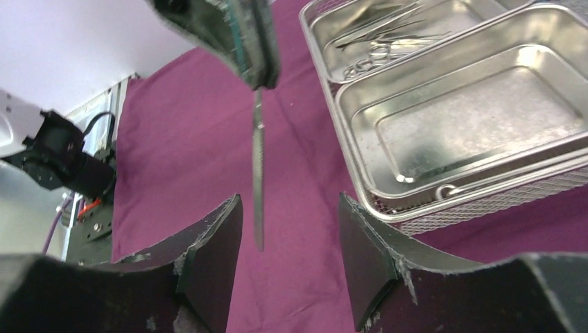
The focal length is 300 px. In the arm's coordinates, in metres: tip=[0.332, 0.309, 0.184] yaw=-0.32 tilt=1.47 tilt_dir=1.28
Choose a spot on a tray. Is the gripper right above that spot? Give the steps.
Tray: at (462, 117)
Going straight down, the gripper lands at: (352, 277)
Error right in the image ≈ 0.139 m
Error up in the image ≈ 0.155 m
Image right, in the arm's axes = (cos(yaw), sin(yaw)) = (cos(-0.32), sin(-0.32)) = (0.949, -0.315)
Image up, in the arm's axes = (-sin(yaw), cos(yaw)) = (0.315, 0.949)
Move = error right × image right + error up × image up = 0.139 × (0.949, -0.315) + 0.155 × (0.315, 0.949) = (0.181, 0.103) m
Goal = tip + move = (0.332, 0.309) + (0.181, 0.103) = (0.513, 0.412) m
Distance to move = √(0.181² + 0.103²) = 0.208 m
Lined up (within 0.02 m)? 0.208 ≥ 0.02, so no
